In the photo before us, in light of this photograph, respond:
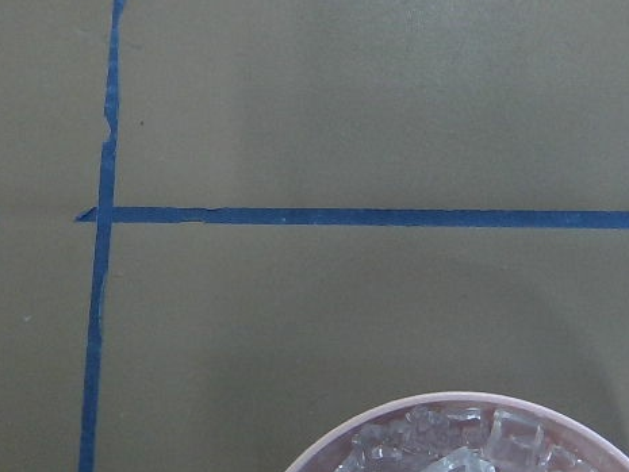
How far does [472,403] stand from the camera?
0.894 feet

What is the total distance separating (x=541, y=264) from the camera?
1.161 feet

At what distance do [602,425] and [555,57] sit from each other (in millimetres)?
214

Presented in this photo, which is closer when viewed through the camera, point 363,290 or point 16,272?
point 363,290

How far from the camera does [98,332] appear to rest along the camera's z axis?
0.399 metres

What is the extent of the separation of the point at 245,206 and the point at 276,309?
65 mm

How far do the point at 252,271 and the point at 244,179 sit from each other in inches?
2.23

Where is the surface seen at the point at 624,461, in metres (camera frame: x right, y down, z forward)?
(0.126, 0.092, 0.249)

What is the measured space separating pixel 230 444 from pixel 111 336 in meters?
0.098

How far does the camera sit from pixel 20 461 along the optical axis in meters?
0.402

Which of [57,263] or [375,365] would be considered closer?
[375,365]

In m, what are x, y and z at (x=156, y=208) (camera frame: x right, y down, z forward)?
(-0.098, -0.017, 0.397)

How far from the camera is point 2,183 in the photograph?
1.363ft

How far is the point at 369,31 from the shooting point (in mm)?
380

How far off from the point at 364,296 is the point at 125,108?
193 mm

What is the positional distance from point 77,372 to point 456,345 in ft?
0.756

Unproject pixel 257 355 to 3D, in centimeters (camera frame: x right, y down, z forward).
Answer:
(-3.3, 7.1, 38.0)

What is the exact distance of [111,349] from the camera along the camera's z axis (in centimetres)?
39.7

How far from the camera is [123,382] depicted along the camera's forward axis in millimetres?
394

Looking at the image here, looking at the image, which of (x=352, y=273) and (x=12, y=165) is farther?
(x=12, y=165)

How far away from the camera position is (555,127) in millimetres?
357
